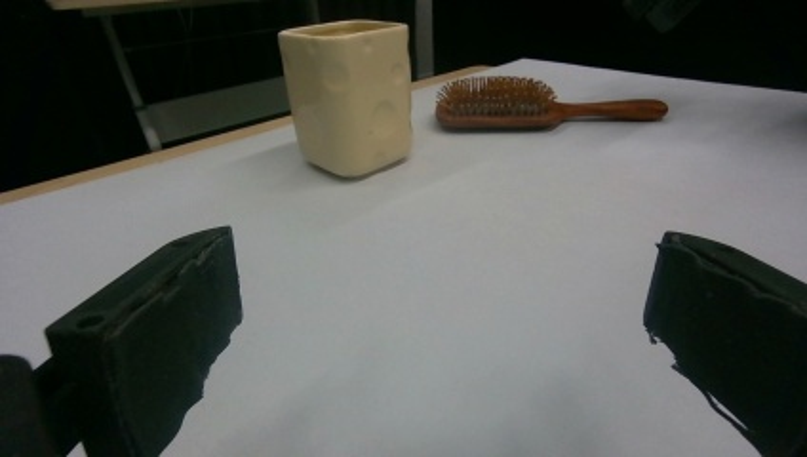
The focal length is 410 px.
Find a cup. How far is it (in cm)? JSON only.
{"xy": [347, 94], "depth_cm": 29.8}
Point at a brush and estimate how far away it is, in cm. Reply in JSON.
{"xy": [543, 103], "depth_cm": 41.0}
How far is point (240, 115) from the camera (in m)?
1.725
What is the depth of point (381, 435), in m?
0.155
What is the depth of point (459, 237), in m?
0.265
